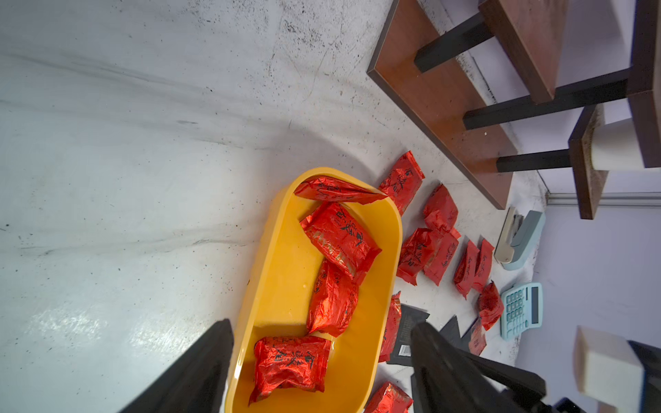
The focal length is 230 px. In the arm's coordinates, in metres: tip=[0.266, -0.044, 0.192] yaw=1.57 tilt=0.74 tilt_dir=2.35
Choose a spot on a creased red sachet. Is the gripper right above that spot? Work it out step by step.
Creased red sachet: pixel (402, 182)
Spot straight below the gripper: (234, 259)
Error right in the image ≈ 0.235 m
Error up in the image ≈ 0.085 m
Image right, in the arm's axes = (cos(yaw), sin(yaw)) = (cos(1.57), sin(1.57)) = (0.001, 1.000)
Image up, in the arm's axes = (-sin(yaw), cos(yaw)) = (-1.000, 0.001)
Move = error right * image right + error up * image up = 0.235 * (0.001, 1.000) + 0.085 * (-1.000, 0.001) = (-0.085, 0.235) m
Target = tip + move = (0.266, -0.044) + (-0.085, 0.235) = (0.181, 0.191) m
Length of the move = sqrt((-0.085)^2 + 0.235^2) = 0.250 m
Lined up (within 0.02 m)? 0.250 >= 0.02, so no
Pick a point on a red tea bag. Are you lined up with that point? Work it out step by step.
Red tea bag: pixel (334, 302)
Spot straight below the gripper: (234, 259)
Error right in the image ≈ 0.110 m
Error up in the image ≈ -0.057 m
Image right, in the arm's axes = (cos(yaw), sin(yaw)) = (cos(1.57), sin(1.57)) = (0.001, 1.000)
Image up, in the arm's axes = (-sin(yaw), cos(yaw)) = (-1.000, 0.001)
Move = error right * image right + error up * image up = 0.110 * (0.001, 1.000) + (-0.057) * (-1.000, 0.001) = (0.057, 0.110) m
Target = tip + move = (0.266, -0.044) + (0.057, 0.110) = (0.323, 0.066) m
Length of the move = sqrt(0.057^2 + 0.110^2) = 0.124 m
Lined up (within 0.02 m)? 0.124 >= 0.02, so no
